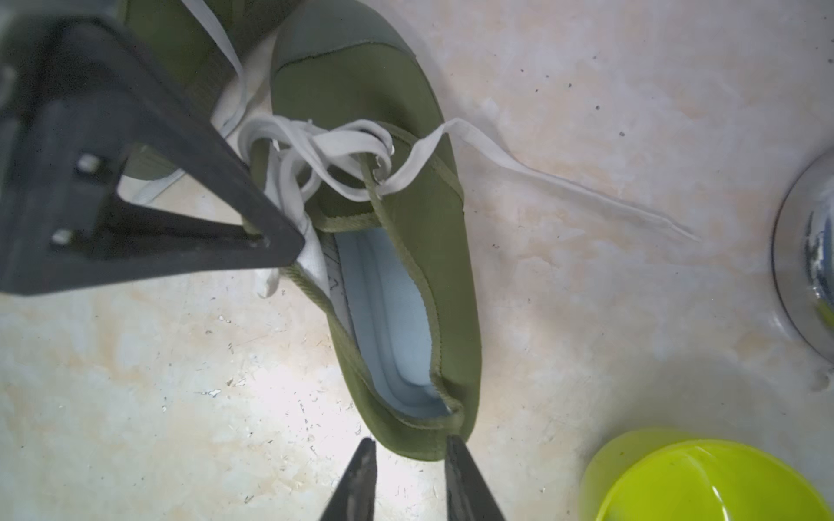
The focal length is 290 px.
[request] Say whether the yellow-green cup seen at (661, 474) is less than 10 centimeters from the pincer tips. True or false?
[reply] false
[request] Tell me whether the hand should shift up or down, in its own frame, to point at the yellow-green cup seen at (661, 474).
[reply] down
